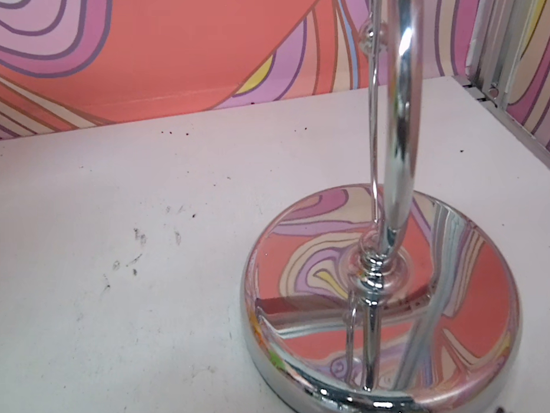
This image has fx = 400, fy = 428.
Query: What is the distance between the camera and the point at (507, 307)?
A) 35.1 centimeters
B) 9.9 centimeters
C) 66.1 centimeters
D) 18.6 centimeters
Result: D) 18.6 centimeters
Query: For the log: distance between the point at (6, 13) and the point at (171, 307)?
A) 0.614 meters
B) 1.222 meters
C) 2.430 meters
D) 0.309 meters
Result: D) 0.309 meters
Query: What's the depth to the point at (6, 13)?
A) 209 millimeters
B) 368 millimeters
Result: B) 368 millimeters
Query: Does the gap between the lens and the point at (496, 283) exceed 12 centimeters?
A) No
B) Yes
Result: B) Yes
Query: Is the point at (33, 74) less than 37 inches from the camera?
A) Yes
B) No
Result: A) Yes
